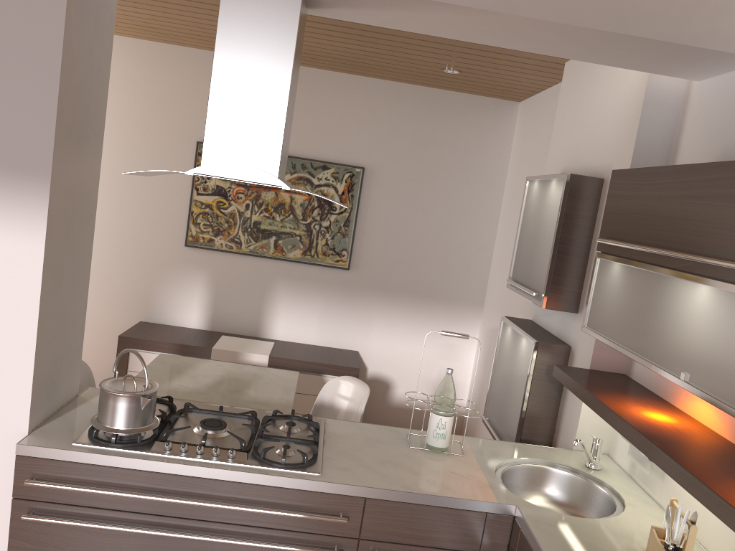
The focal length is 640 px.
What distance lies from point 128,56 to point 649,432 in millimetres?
4359

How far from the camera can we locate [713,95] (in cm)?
228

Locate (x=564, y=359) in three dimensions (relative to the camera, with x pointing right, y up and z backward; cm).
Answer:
(88, -37, -285)

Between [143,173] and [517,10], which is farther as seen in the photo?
[143,173]

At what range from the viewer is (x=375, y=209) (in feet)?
16.2

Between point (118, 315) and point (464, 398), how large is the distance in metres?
2.82

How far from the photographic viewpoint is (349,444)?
7.75 feet

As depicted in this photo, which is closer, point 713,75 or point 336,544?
point 336,544

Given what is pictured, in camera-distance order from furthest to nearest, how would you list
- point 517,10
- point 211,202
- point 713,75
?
point 211,202
point 713,75
point 517,10

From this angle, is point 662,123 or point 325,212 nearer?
point 662,123

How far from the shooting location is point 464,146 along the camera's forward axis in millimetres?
4896

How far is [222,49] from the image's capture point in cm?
199

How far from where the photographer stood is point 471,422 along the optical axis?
4920 mm

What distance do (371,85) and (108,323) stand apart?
273 cm

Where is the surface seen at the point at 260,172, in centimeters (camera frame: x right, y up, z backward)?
(-34, 33, -203)

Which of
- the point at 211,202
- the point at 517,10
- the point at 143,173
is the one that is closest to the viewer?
the point at 517,10

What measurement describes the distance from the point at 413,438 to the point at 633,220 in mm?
1160

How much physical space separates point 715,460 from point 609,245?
0.80 meters

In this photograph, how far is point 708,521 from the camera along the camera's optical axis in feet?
6.47

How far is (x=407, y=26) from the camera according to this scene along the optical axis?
7.37 ft

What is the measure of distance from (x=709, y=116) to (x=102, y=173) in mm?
4094

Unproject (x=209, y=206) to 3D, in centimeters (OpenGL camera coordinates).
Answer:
(-120, 53, -485)

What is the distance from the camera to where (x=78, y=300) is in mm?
2303
